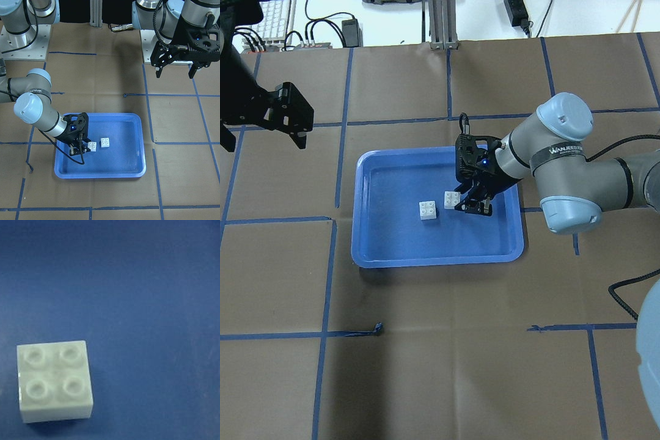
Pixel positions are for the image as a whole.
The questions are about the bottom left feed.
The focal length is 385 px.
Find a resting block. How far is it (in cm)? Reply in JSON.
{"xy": [55, 381], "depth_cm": 16.8}
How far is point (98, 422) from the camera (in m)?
0.184
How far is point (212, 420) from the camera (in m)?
0.185
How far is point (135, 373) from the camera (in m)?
0.194
